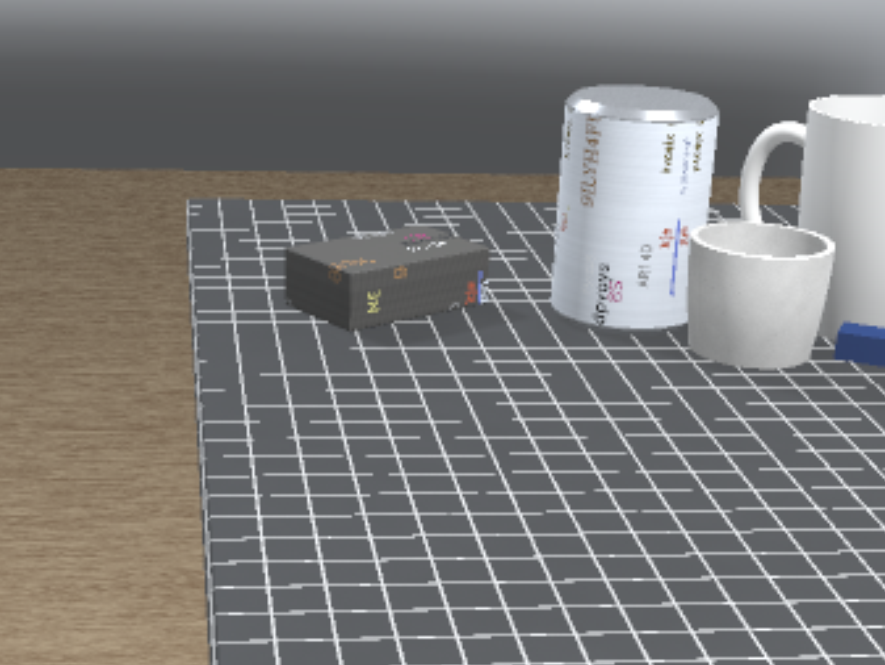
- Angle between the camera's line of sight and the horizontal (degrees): 18
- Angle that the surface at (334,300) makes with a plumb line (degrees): 0
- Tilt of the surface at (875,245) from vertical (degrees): 4
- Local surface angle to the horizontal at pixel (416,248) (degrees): 2
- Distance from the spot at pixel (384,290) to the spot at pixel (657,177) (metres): 0.141
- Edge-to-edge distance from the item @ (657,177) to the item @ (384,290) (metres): 0.033
